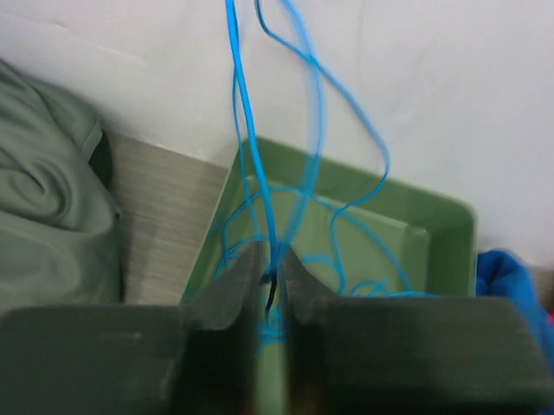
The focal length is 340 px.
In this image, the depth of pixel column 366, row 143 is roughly 0.220 metres.
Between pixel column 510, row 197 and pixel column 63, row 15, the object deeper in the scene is pixel column 510, row 197.
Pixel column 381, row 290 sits 0.274 metres from the camera.
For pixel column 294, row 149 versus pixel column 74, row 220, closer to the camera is pixel column 74, row 220.
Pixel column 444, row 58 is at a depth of 0.151 metres.
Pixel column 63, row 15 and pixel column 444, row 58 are 0.208 metres apart.
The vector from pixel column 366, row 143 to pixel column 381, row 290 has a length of 0.124 metres.
